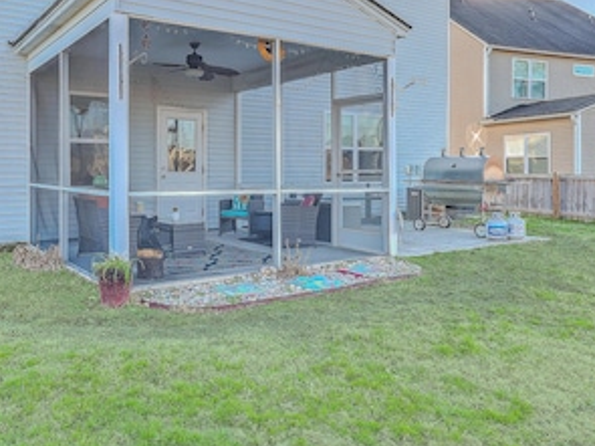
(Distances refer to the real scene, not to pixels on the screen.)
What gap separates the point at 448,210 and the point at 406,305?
6.94m

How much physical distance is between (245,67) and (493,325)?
613 centimetres

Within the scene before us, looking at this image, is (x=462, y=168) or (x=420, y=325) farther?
(x=462, y=168)

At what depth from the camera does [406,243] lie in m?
9.38

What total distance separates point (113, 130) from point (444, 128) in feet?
33.1

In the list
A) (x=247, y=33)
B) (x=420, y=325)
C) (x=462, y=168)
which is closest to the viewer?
(x=420, y=325)

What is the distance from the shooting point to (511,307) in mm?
5740

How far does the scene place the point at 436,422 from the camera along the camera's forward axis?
3.21 metres

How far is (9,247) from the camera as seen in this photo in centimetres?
770

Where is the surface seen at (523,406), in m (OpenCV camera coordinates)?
(1.33, 1.08, 3.51)

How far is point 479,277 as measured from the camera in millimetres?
7042

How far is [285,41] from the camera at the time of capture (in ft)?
21.0

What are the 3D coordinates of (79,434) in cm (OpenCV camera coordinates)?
(-117, 110, 276)

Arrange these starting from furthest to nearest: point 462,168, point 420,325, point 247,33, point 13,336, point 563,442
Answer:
point 462,168 > point 247,33 > point 420,325 > point 13,336 > point 563,442

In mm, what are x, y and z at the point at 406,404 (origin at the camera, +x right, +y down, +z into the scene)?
(619, 1062, 3390)

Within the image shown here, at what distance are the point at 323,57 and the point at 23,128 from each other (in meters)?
4.90

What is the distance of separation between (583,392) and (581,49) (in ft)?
65.9

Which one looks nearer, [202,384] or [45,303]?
[202,384]

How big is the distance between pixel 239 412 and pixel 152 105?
7.23m

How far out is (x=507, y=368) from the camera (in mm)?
4113

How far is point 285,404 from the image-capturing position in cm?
329

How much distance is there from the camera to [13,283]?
5741 millimetres

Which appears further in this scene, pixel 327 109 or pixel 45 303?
pixel 327 109
